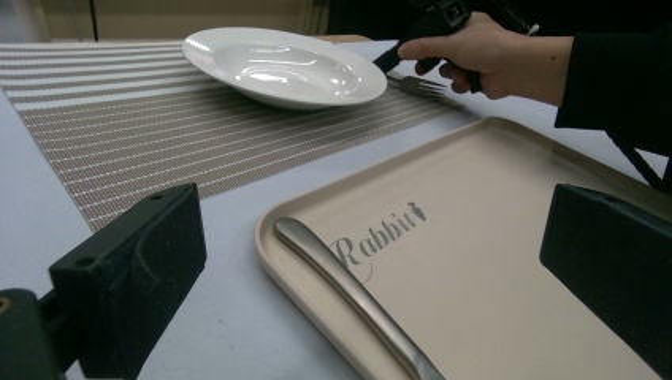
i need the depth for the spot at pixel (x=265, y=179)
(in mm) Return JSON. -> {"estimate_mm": 250}
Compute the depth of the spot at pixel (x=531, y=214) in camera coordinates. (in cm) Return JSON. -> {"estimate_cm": 28.4}
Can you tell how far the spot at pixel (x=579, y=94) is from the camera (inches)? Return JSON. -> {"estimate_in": 13.4}
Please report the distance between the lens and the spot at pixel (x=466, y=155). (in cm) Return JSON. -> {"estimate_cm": 34.4}
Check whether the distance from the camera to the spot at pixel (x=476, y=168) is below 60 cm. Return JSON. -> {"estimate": true}
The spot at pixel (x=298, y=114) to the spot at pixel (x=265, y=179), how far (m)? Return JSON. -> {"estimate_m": 0.117}
